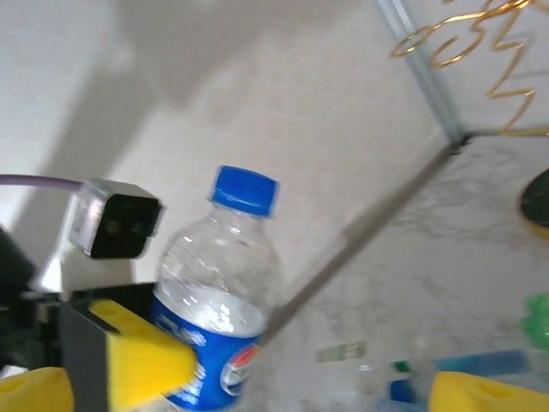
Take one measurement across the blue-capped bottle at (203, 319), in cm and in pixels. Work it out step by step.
True span ~ 5.4 cm
Opposite edges: (153, 306), (260, 334)
Span in the image = sqrt((260 - 153)**2 + (334 - 306)**2) = 111 px
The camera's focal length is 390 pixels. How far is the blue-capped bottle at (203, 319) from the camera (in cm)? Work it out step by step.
Depth = focal length * true span / span in the image = 390 * 5.4 / 111 = 19.0 cm
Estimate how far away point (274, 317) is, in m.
0.800
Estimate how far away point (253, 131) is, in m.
0.688
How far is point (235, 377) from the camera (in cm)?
18.0
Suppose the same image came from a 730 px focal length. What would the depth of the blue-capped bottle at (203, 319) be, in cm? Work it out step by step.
Depth = focal length * true span / span in the image = 730 * 5.4 / 111 = 35.5 cm
